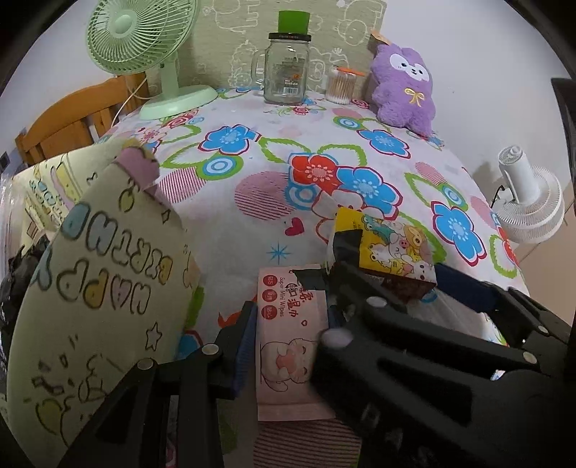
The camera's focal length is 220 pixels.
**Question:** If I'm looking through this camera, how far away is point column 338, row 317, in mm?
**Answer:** ~105 mm.

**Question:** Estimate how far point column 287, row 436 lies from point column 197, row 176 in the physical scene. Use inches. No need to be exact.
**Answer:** ~9 in.

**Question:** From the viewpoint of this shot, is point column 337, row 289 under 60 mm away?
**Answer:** No.

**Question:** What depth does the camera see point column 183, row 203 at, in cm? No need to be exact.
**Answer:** ~17 cm.

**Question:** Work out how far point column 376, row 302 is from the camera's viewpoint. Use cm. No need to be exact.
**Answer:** ~8 cm.

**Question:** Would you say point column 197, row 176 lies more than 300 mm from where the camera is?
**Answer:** No.

